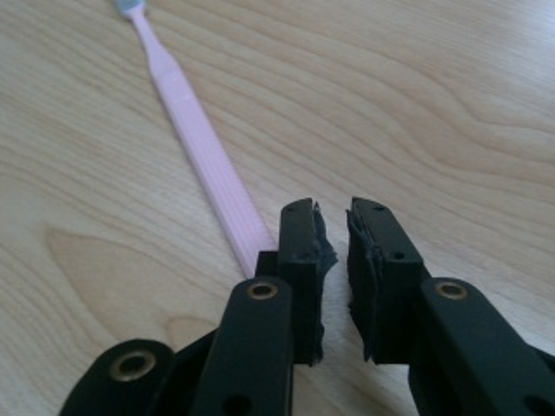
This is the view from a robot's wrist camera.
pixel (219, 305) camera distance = 11.5 centimeters
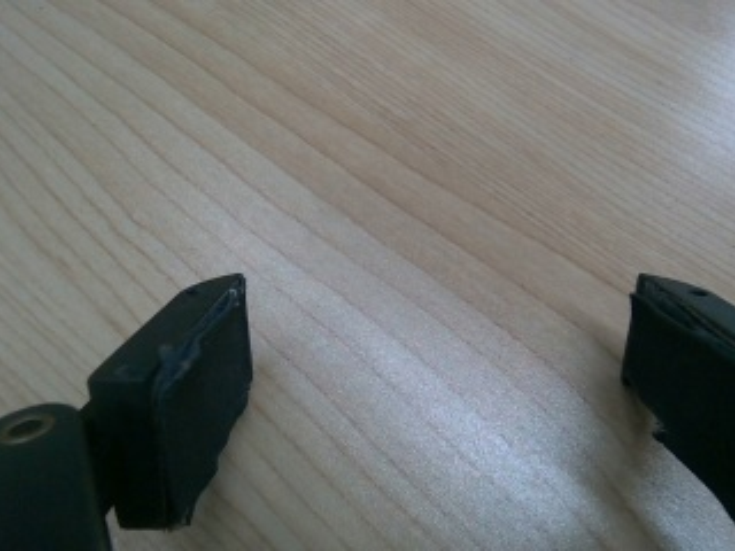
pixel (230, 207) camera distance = 12.6 centimeters
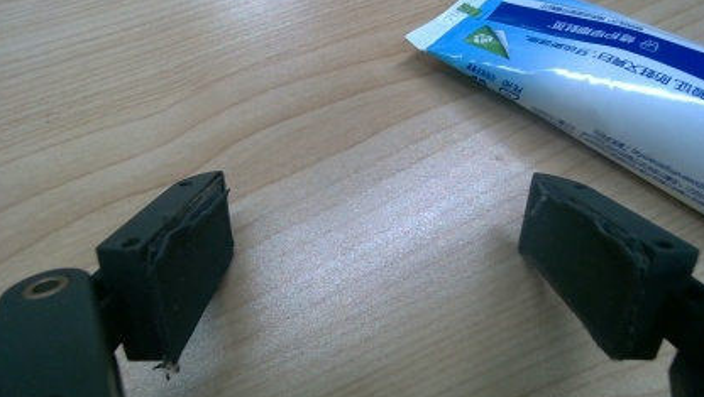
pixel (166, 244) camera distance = 6.5 centimeters
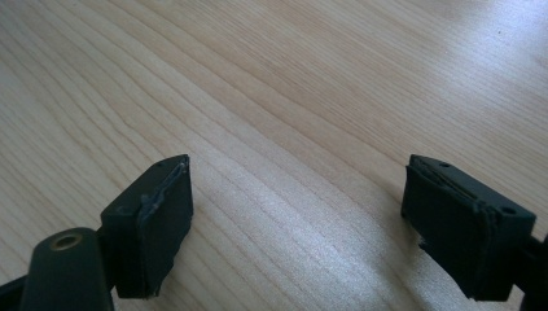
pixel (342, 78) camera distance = 13.5 centimeters
